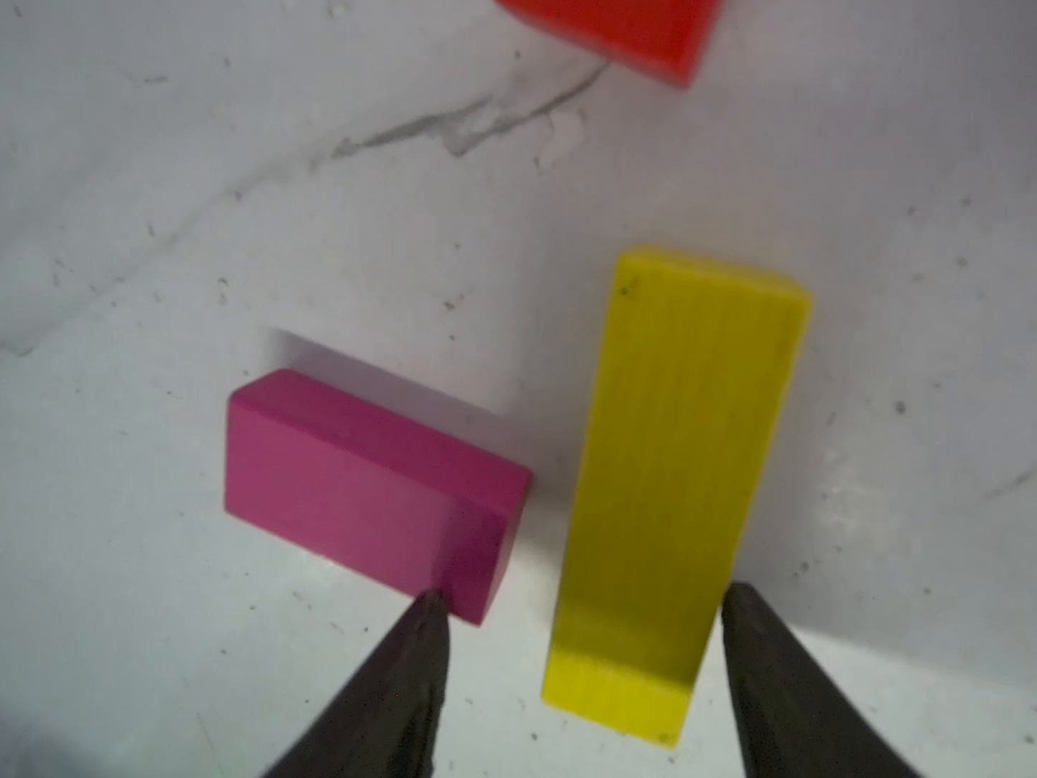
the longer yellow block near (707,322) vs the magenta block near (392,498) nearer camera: The longer yellow block.
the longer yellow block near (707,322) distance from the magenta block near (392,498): 66 millimeters.
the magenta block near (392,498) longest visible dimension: 61 millimeters.
